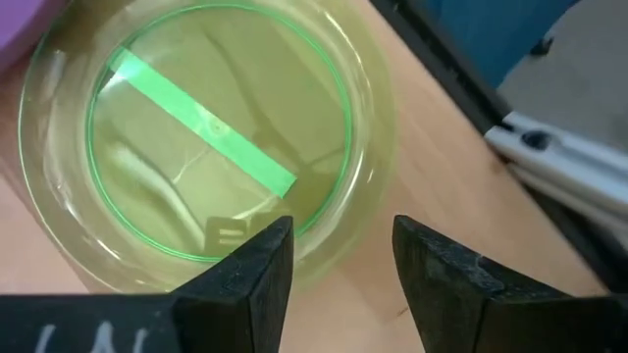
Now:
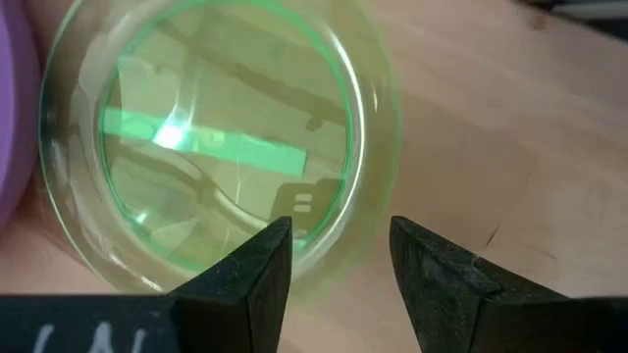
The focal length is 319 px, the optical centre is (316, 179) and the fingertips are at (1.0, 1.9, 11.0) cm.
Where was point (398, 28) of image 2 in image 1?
[408, 122]
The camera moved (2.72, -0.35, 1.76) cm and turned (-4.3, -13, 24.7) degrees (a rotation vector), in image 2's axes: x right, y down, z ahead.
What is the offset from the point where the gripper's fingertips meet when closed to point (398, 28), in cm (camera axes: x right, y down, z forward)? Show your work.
Same point in image 1: (408, 122)
Lens distortion: small
With the camera's turn undone = (408, 122) rotated by (4.3, 13, -24.7) degrees = (451, 38)
Shift in x = 451 - 398 = 53 px
Pixels from centre = 451 - 316 = 135 px
Depth = (focal length × move right - pixels from centre × move ahead) / shift = (319 × 2.72 - 135 × 1.76) / 53 = (867.68 - 237.6) / 53 = 630.08 / 53 = 11.9 cm
Right of the camera = (x - centre x) × depth / focal length = (398 - 316) × 11.9 / 319 = 3.1 cm
Down from the camera = (y - centre y) × depth / focal length = (28 - 179) × 11.9 / 319 = -5.6 cm
Offset = (right, down, depth) - fingertips = (3.1, -5.6, 11.9) - (1.0, 1.9, 11.0) = (2.1, -7.5, 0.9) cm
Between the fingers? no
